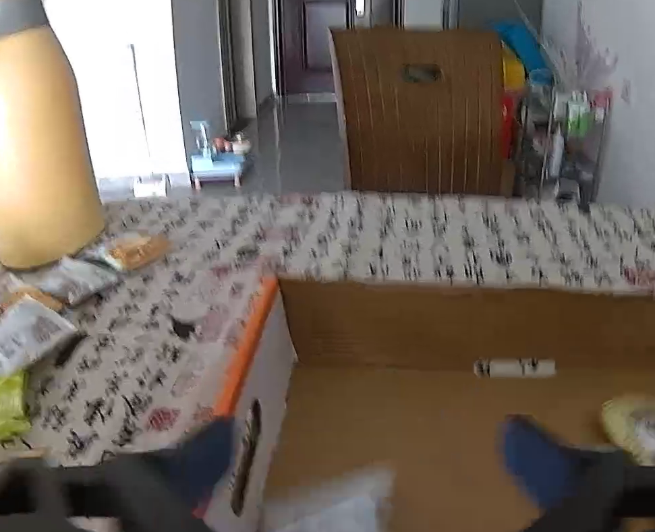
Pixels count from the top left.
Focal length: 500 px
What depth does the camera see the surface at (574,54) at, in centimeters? 206.4 centimeters.
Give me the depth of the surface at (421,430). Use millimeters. 290 millimeters.
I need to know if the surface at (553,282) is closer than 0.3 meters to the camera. No.
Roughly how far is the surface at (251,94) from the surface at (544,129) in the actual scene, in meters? 2.597 meters.
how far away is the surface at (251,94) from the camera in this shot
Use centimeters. 385.7 centimeters.
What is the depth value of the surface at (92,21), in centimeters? 231.2 centimeters.
